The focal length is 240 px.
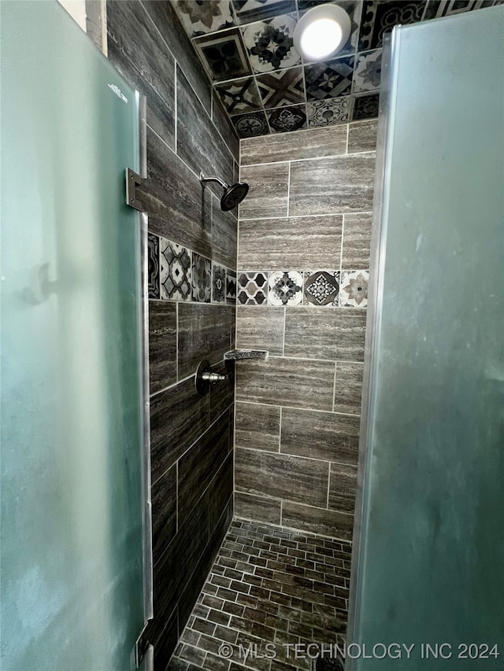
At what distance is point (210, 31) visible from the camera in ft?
2.52

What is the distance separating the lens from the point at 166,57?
70 centimetres

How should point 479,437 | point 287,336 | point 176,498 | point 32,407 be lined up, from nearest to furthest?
point 32,407, point 479,437, point 176,498, point 287,336

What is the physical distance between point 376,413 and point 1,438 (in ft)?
1.87

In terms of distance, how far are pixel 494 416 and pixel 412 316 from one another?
0.22 meters

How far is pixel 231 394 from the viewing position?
1.34 m

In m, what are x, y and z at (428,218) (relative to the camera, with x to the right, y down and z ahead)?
(0.30, -0.20, 0.42)

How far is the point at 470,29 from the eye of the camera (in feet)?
1.29

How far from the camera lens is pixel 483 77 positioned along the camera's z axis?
1.28ft

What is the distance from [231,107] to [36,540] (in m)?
1.51

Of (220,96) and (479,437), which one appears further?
(220,96)

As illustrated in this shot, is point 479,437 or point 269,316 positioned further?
point 269,316

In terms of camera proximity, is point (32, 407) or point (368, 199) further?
point (368, 199)

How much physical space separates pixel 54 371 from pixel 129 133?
499 mm

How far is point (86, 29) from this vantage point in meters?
0.49

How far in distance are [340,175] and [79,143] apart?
3.71 feet

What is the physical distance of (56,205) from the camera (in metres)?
0.37

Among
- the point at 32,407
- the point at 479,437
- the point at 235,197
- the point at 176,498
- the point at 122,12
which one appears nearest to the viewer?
the point at 32,407

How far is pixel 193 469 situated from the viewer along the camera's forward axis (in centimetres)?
94

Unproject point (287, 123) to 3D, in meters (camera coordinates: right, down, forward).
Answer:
(0.17, -1.00, 1.15)

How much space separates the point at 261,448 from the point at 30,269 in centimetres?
132

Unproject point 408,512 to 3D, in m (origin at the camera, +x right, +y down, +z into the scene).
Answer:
(0.29, 0.33, 0.46)

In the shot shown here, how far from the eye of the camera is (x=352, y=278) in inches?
47.1
